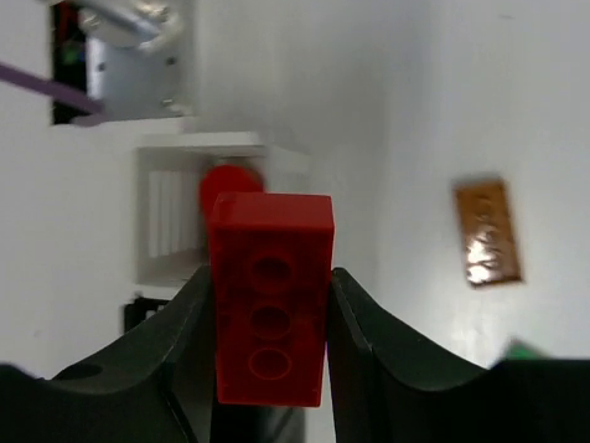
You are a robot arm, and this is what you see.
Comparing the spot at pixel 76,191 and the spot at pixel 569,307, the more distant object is the spot at pixel 76,191.
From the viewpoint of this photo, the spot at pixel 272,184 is 23.5 centimetres away.
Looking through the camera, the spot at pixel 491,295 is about 31.4 centimetres away.
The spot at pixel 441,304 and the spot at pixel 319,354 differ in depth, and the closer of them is the spot at pixel 319,354.
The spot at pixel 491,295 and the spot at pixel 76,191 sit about 31.5 centimetres from each other.
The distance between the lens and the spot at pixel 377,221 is 32.8 centimetres.
